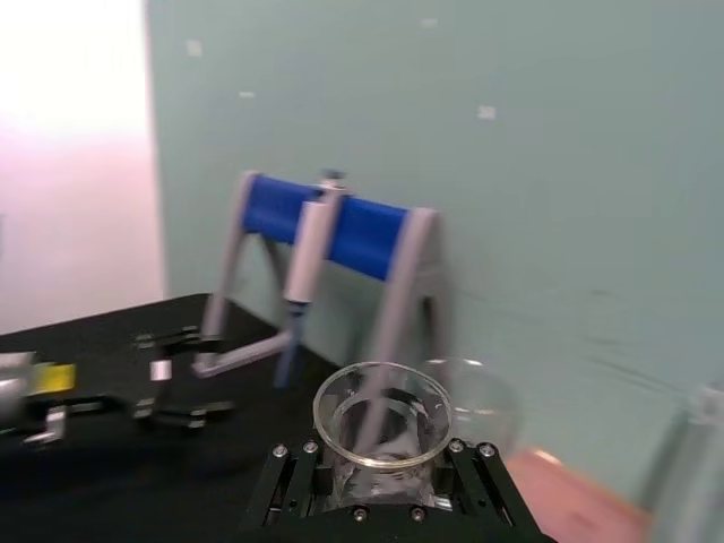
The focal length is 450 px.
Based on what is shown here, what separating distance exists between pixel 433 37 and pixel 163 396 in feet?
1.392

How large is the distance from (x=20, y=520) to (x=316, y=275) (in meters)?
0.328

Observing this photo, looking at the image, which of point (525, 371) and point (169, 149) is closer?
point (525, 371)

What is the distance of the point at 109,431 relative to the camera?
1.580 ft

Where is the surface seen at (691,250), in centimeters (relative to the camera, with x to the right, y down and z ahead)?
(24.6, -1.6, 32.6)

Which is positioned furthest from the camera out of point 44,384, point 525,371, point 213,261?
point 213,261

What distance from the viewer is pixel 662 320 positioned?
0.349m

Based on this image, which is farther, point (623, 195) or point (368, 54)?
point (368, 54)

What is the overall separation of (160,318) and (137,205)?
1.283ft

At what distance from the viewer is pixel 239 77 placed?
2.331ft

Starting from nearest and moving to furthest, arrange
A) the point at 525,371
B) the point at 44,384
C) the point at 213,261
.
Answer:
the point at 44,384 < the point at 525,371 < the point at 213,261

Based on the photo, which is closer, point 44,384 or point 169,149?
point 44,384

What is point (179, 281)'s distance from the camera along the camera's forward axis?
3.412ft

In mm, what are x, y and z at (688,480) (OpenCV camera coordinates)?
(263, 166, 352)

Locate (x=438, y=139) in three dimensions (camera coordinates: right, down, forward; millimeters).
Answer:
(83, -139, 468)

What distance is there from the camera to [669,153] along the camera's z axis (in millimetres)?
326

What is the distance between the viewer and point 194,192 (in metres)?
0.903

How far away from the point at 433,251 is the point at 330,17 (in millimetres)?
347

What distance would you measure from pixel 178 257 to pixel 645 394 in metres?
0.934

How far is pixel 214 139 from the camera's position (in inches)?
31.60

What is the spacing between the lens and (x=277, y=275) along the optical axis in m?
0.646

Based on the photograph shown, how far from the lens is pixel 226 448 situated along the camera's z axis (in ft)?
1.551

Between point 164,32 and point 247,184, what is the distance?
524 millimetres
